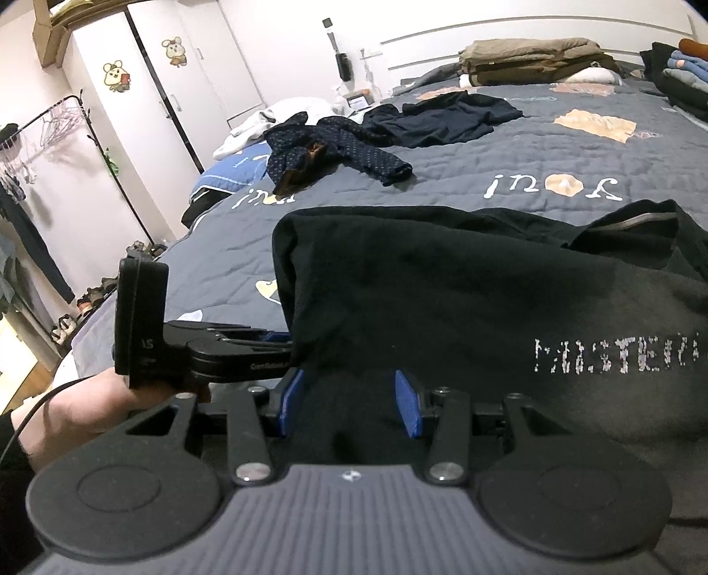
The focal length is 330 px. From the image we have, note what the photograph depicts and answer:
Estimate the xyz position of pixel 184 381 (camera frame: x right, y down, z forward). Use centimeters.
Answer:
(-11.4, 5.8, 20.2)

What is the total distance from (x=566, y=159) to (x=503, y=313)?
1.391 ft

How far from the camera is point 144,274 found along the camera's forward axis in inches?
6.63

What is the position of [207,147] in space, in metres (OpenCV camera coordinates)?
(-0.960, -1.012, 1.906)

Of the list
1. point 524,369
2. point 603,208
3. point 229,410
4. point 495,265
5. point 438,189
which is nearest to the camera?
point 229,410

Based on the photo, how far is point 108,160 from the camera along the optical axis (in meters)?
1.613

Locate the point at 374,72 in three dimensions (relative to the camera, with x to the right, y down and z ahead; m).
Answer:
(0.146, -1.351, 1.648)

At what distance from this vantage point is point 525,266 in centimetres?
17.5

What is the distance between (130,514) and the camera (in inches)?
1.50

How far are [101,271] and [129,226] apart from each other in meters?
0.386

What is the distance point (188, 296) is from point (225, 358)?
1.078 ft

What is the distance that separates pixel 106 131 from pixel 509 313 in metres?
2.278

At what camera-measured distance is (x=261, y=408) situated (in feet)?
0.308

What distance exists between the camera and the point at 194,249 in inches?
24.75

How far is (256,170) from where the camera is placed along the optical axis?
961 mm

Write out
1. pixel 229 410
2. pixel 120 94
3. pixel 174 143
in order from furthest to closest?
pixel 174 143 → pixel 120 94 → pixel 229 410

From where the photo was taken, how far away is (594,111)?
58.1cm

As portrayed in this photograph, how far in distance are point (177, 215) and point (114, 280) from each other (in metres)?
0.629

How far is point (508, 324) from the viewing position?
0.175 m

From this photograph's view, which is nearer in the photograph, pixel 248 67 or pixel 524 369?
pixel 524 369

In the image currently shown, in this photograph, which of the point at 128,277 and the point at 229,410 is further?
the point at 128,277

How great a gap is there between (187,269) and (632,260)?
2.151 feet

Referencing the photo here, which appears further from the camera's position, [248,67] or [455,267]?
[248,67]
